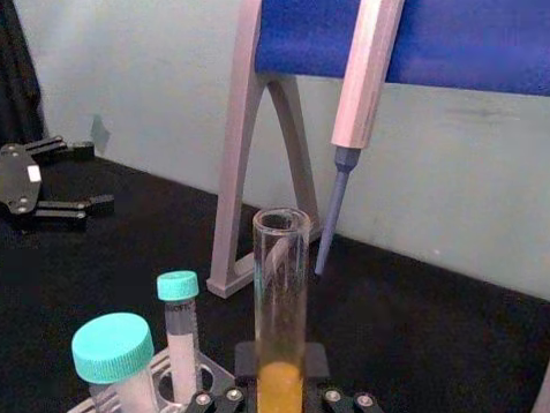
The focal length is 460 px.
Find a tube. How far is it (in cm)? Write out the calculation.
Location: (291, 286)
Opposite edges: (255, 328), (304, 328)
Span in pixels = 304 - 255 = 49 px
Physical span ≈ 1.5 cm
Depth = focal length · physical span / span in pixels = 460 · 1.5 / 49 = 14.1 cm
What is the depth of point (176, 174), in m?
0.72
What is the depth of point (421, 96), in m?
0.43
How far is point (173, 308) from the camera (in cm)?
23.8
